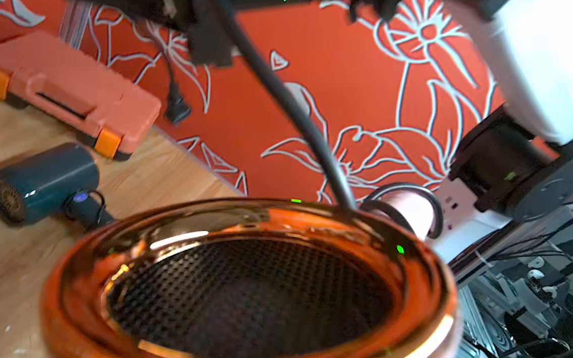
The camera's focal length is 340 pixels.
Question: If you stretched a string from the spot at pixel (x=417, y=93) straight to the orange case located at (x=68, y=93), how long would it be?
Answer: 64.1 cm

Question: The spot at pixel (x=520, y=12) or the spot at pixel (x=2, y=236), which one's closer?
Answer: the spot at pixel (x=520, y=12)

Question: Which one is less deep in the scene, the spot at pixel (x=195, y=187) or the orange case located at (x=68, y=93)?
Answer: the orange case located at (x=68, y=93)

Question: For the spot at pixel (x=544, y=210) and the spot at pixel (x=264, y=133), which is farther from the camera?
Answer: the spot at pixel (x=264, y=133)

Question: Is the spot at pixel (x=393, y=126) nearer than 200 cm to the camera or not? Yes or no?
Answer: yes

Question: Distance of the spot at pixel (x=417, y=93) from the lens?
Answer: 69.5 cm

